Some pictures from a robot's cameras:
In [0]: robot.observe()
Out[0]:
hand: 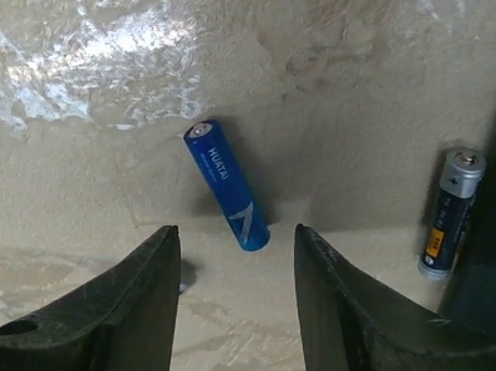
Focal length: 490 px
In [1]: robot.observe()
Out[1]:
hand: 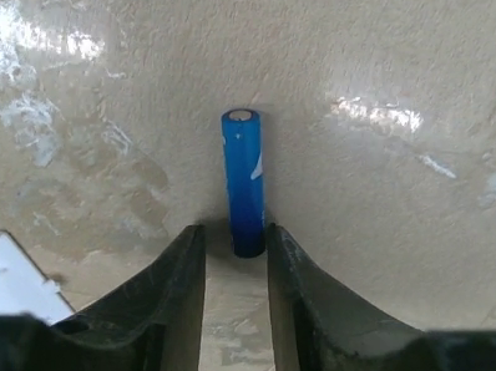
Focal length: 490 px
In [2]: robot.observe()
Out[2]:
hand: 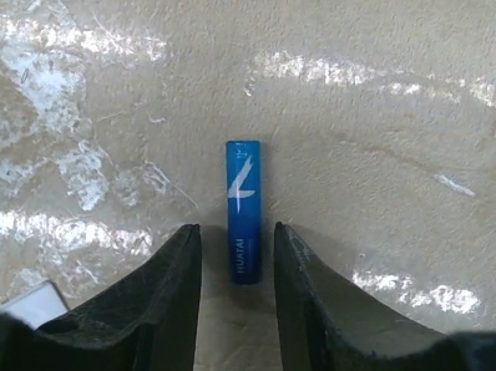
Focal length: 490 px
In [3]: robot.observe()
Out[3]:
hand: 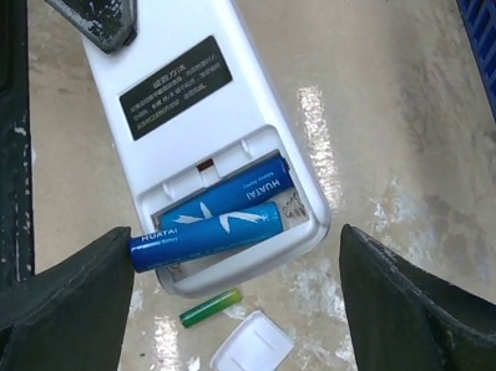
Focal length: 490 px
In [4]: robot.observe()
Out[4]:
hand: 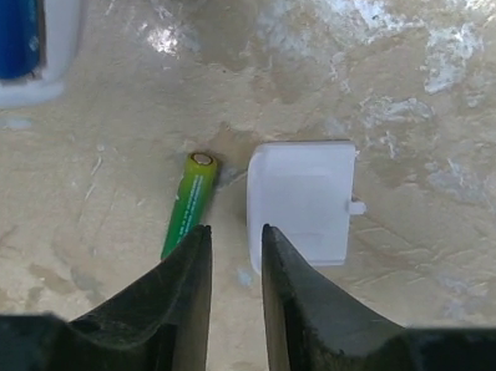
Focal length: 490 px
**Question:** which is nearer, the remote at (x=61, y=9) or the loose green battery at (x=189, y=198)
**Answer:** I'd say the remote.

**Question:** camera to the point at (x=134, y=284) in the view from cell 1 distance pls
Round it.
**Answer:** Estimated at 4 in.

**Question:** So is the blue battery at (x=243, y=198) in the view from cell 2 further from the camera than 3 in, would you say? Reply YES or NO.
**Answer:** YES

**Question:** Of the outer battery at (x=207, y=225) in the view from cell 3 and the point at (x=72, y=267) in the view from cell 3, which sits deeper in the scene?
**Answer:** The outer battery at (x=207, y=225) in the view from cell 3 is deeper.

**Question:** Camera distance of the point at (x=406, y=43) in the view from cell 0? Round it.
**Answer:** The point at (x=406, y=43) in the view from cell 0 sits about 4 in away.

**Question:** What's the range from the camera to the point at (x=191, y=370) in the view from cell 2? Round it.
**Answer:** Its depth is about 5 in.

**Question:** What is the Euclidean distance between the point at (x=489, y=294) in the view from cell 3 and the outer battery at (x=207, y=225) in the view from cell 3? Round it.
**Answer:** About 10 in, straight-line.

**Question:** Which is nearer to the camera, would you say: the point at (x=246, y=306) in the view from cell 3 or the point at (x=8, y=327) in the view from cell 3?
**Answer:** The point at (x=8, y=327) in the view from cell 3 is nearer.

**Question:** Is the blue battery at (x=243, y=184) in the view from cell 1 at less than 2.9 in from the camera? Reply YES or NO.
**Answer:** NO

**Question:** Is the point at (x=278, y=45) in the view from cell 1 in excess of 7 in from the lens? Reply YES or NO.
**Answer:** NO

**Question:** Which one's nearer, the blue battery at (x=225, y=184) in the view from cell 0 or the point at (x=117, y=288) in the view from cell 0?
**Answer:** It looks like the point at (x=117, y=288) in the view from cell 0 is nearer.

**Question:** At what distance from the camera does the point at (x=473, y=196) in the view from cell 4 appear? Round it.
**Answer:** Roughly 7 in from the viewpoint.

